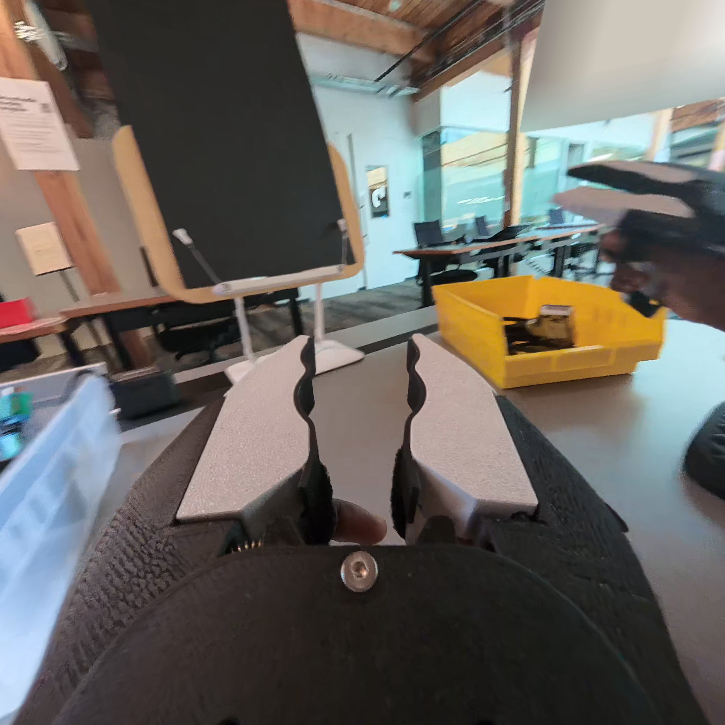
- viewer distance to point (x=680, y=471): 25 centimeters.
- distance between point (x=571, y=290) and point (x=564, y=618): 60 centimeters.
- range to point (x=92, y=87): 427 centimeters.
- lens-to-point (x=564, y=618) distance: 4 centimeters.
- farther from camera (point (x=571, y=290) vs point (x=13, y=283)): Point (x=13, y=283).
